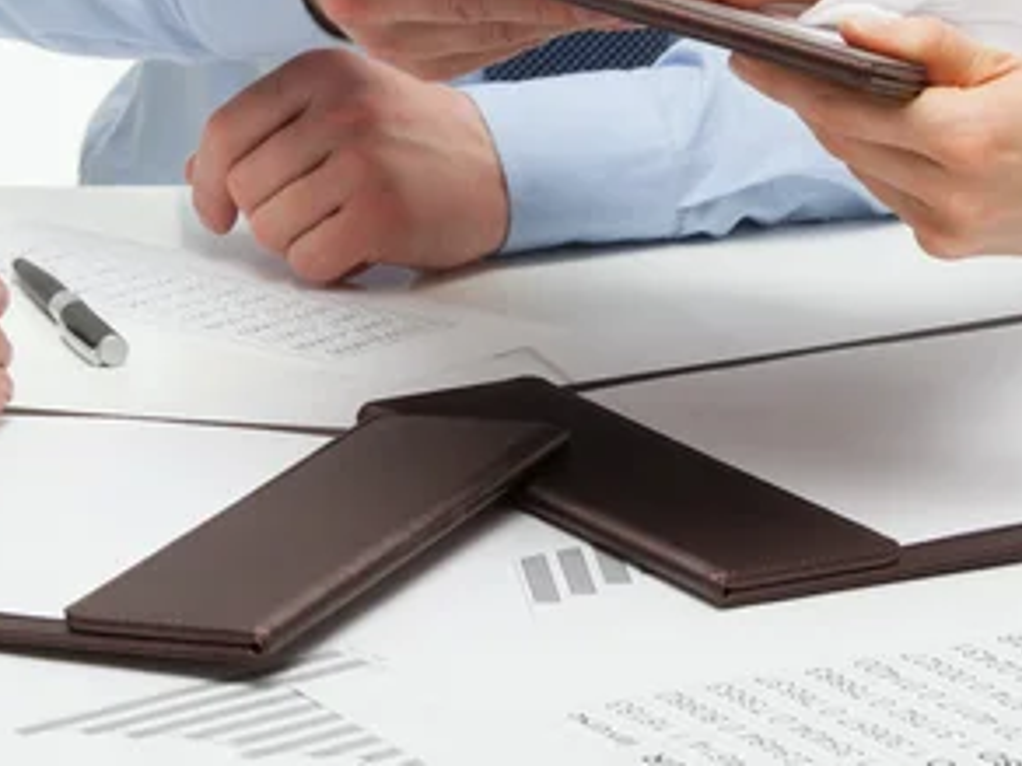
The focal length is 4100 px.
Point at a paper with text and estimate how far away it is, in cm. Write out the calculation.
Position in the image: (236, 337)
Edges: (12, 309), (544, 365)
Apparent span = √((544 − 12)² + (365 − 309)²) = 535 px
Physical span ≈ 18.3 cm
Distance from the camera = focal length × physical span ÷ apparent span = 4100 × 18.3 ÷ 535 = 140.2 cm
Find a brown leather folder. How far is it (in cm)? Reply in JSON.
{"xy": [803, 536], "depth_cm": 120.9}
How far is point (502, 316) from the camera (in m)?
1.443
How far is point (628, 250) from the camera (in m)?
1.544
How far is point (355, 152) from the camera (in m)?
1.486
